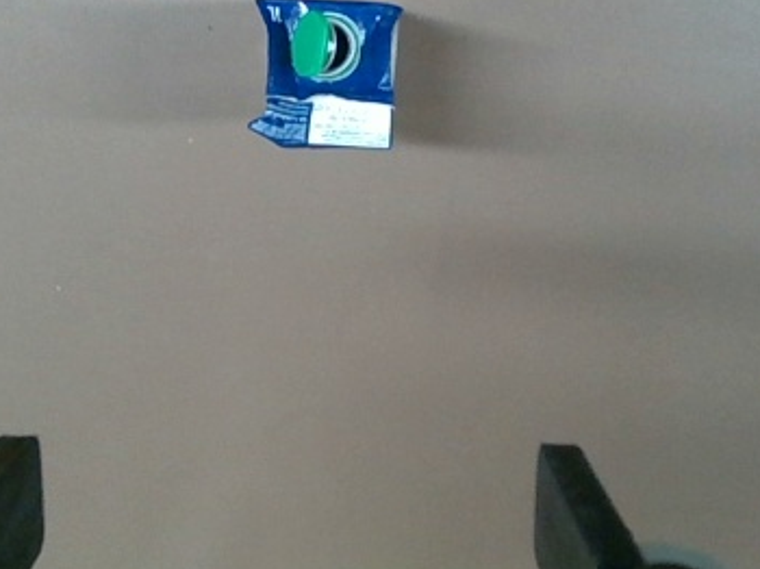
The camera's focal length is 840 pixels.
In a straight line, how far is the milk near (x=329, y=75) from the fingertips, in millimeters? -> 262 millimeters
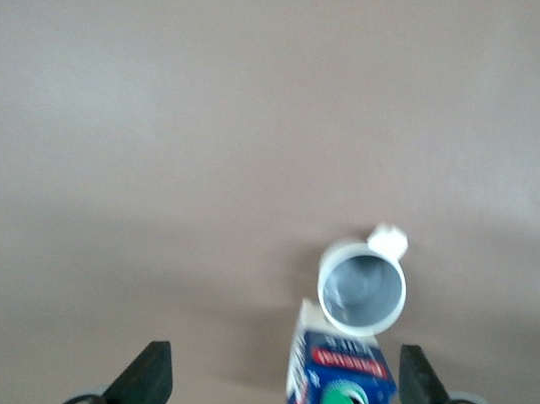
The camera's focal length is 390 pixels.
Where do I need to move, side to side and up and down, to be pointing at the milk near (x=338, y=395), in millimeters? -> right 30 millimeters and down 74 millimeters
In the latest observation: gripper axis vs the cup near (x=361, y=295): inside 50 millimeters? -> no
